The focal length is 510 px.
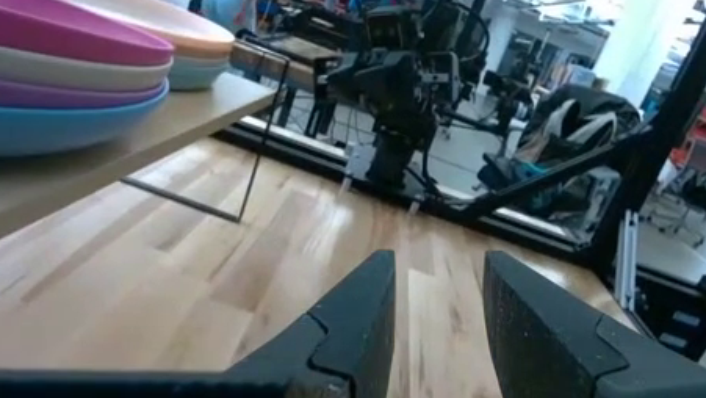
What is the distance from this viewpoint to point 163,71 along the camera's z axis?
23.4 cm

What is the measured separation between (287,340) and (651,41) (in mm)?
5111

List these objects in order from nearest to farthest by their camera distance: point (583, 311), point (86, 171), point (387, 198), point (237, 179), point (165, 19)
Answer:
point (583, 311) < point (86, 171) < point (165, 19) < point (237, 179) < point (387, 198)

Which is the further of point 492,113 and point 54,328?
point 492,113

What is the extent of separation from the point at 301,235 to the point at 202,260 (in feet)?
0.43

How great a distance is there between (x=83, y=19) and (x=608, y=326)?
1.060 feet

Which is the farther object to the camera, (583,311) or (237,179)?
(237,179)

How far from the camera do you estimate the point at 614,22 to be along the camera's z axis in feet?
14.54

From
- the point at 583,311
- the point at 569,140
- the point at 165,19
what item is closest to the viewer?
the point at 583,311

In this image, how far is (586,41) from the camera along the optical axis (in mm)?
4430

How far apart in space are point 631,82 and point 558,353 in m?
5.00

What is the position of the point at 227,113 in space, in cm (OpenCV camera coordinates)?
(-9.0, -6.2, 37.6)

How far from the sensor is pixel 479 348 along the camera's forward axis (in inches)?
18.53

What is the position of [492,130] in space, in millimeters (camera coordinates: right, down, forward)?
(537, -262, 1908)

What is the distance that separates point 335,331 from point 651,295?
872mm

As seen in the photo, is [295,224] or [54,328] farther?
[295,224]

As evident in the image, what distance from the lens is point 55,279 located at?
1.247 feet

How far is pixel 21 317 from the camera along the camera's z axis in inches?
13.30

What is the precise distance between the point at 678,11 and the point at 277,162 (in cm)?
469.1

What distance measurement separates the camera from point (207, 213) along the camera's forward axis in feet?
1.79

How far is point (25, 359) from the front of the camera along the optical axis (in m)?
0.31

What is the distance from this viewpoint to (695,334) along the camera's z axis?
783 millimetres

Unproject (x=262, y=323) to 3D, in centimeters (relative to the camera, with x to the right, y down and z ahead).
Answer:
(-7.0, 9.7, 40.7)
